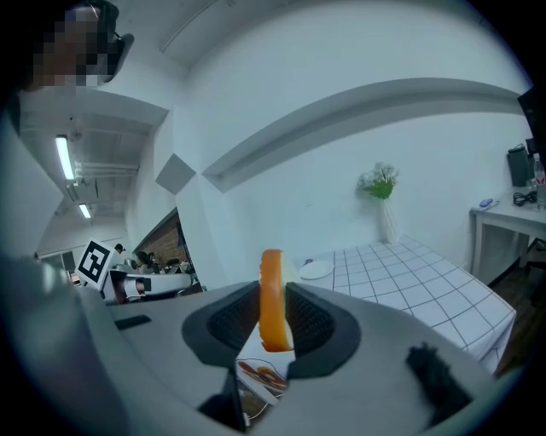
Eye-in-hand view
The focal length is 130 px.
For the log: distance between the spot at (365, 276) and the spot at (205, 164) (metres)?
about 0.967m
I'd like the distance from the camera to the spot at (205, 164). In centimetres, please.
about 71.8cm
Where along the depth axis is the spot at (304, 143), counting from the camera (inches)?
about 23.9in
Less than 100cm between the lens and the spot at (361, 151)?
yes
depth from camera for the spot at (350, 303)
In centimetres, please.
about 6.6cm
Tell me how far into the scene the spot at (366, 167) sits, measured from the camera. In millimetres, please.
about 508mm
